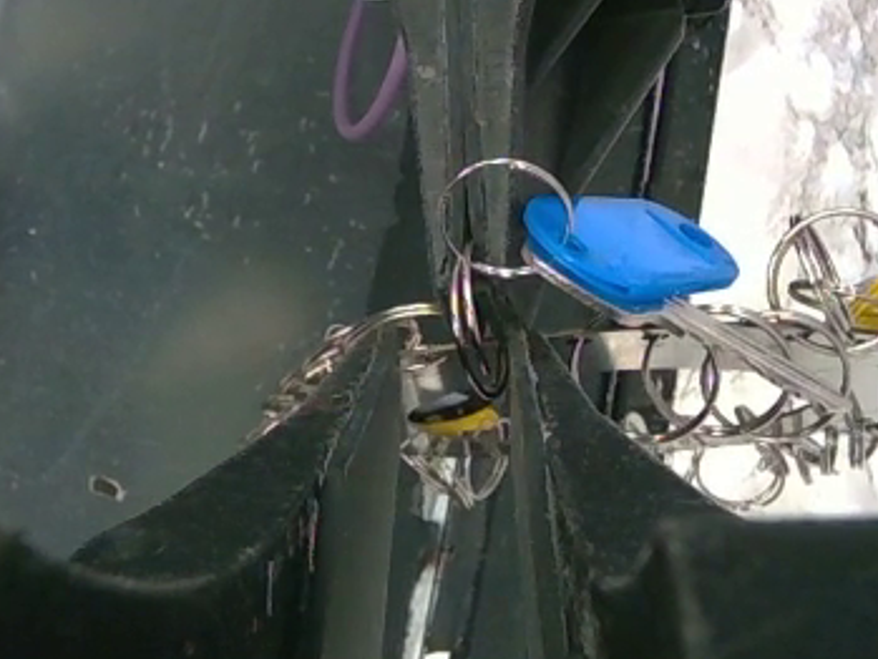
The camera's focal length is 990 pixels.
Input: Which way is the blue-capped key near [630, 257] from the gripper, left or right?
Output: right
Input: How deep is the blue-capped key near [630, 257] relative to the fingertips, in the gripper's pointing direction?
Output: approximately 6 mm
